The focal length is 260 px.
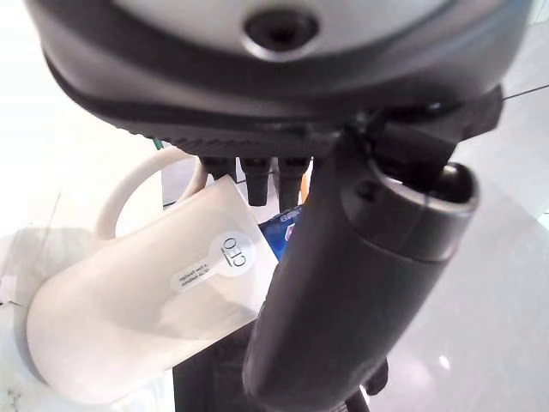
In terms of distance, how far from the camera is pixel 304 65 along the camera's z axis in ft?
0.139

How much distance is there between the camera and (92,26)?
41mm

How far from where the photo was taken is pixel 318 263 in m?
0.062

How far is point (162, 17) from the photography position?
3.9 centimetres

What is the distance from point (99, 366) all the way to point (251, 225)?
90 millimetres

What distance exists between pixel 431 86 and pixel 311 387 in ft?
0.273

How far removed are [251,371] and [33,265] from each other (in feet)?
0.418

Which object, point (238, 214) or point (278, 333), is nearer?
point (278, 333)

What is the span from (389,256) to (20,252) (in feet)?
0.555

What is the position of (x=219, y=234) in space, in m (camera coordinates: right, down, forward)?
(-0.026, 0.009, 0.119)

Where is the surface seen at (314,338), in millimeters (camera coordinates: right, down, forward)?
(10, 33, 70)

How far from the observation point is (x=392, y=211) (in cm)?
5.2

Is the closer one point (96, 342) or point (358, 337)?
point (358, 337)

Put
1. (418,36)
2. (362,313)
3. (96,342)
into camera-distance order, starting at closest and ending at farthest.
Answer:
(418,36) → (362,313) → (96,342)

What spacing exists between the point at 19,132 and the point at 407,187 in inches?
8.40

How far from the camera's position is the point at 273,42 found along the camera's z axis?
0.136 ft

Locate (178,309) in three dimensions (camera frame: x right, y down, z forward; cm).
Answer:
(-4.3, 4.1, 11.3)

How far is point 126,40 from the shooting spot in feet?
0.134

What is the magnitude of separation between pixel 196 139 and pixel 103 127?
0.284 m

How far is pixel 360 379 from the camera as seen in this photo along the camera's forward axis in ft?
0.249

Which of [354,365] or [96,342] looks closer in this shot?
[354,365]

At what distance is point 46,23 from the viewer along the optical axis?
45 mm

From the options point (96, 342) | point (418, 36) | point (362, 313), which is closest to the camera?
point (418, 36)
